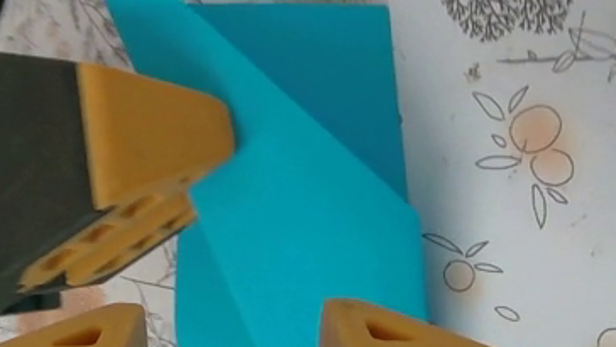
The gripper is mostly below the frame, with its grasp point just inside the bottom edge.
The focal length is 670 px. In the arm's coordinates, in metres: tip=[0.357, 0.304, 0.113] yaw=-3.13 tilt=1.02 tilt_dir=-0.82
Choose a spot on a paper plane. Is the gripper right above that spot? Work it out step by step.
Paper plane: at (313, 180)
Going straight down, the gripper lands at: (532, 298)
Gap right in the image: about -0.039 m
Gap up in the image: about 0.029 m
Image right, in the arm's axes = (cos(yaw), sin(yaw)) = (cos(-3.13), sin(-3.13)) = (-1.000, -0.012)
Image up, in the arm's axes = (-sin(yaw), cos(yaw)) = (0.012, -1.000)
Move = gap right * image right + gap up * image up = -0.039 * (-1.000, -0.012) + 0.029 * (0.012, -1.000) = (0.039, -0.029) m
New position = tip + move = (0.357, 0.304) + (0.039, -0.029) = (0.396, 0.275) m
Distance to move = sqrt(0.039^2 + (-0.029)^2) = 0.049 m
Lined up (within 0.02 m)? 0.049 >= 0.02, so no
